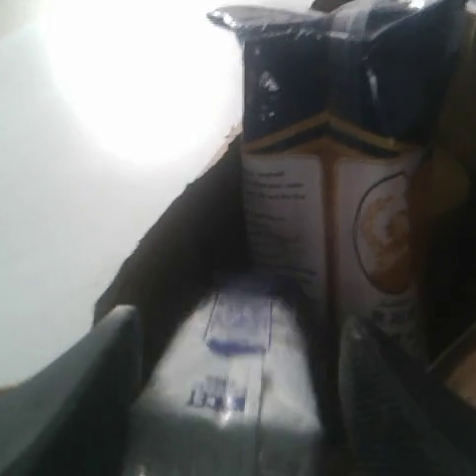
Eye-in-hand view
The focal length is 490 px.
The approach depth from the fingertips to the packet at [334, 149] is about 5.9 centimeters.
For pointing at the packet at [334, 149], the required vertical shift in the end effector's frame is up.
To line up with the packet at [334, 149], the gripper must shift right.
